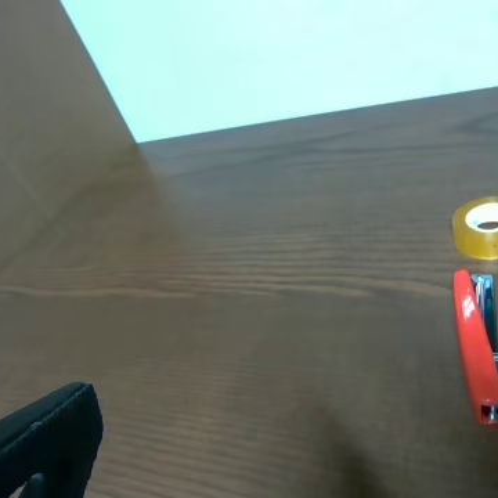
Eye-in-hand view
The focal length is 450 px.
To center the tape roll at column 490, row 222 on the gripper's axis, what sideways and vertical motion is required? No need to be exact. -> Go 14 centimetres right and 6 centimetres down.
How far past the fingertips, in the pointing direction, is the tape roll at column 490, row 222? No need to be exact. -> I'd say 25 centimetres.
